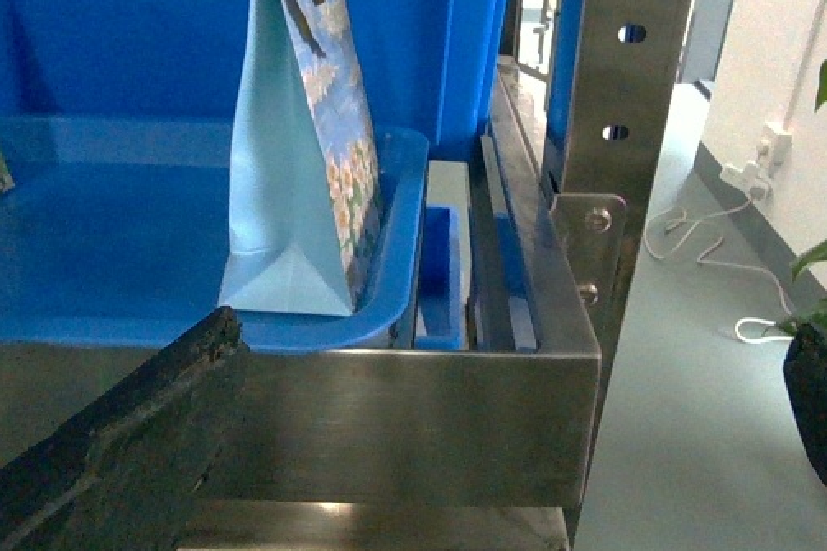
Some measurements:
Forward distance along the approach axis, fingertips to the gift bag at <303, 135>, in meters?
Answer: That'd be 0.16 m.
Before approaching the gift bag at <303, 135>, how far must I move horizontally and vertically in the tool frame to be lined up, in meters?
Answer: In the tool frame, pointing the fingers straight at the gift bag at <303, 135> calls for a shift of 0.07 m left and 0.05 m down.
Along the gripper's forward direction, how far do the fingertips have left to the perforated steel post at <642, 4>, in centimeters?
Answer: Approximately 22 cm.
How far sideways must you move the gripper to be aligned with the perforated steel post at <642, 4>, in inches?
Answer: For the perforated steel post at <642, 4>: 3 in right.
